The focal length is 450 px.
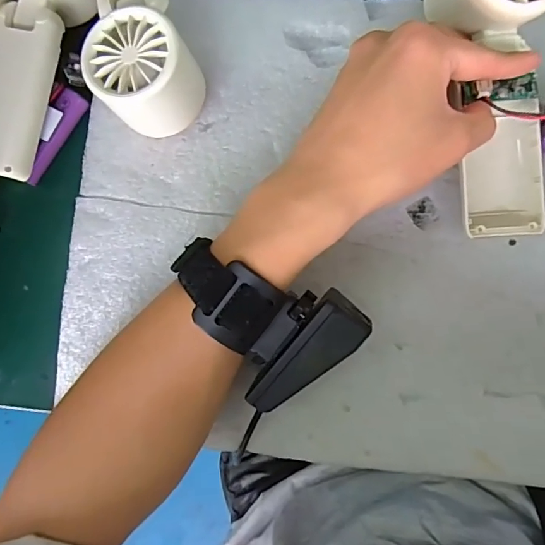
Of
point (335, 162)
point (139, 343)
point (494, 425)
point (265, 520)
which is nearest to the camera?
point (335, 162)

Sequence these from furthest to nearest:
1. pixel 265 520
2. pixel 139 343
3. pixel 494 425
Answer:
pixel 265 520, pixel 494 425, pixel 139 343

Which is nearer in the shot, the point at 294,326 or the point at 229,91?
the point at 294,326

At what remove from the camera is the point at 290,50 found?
27.3cm

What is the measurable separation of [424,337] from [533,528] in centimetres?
21.4

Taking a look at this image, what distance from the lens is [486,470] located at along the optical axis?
259 millimetres

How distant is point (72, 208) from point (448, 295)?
0.764ft

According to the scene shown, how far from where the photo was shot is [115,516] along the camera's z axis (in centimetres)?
21.7

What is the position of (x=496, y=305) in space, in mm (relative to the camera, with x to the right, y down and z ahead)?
(125, 17, 270)

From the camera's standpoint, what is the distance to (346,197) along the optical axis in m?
0.200

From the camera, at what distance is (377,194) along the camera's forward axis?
202mm

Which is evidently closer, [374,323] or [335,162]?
[335,162]

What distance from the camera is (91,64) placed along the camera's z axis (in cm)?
21.9

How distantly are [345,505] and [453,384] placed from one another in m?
0.179

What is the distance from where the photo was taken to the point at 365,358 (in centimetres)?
26.7

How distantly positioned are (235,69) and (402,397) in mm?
218

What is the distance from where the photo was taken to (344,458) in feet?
0.884

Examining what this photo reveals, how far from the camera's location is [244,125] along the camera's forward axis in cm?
27.2

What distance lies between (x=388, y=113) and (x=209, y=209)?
0.389ft

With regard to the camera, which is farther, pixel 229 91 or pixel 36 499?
pixel 229 91

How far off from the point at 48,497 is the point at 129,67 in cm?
21.3

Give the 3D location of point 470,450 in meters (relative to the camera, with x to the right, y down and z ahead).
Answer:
(0.104, 0.093, 0.261)

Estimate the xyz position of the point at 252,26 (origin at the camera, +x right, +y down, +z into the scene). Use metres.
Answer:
(-0.013, -0.156, 0.270)
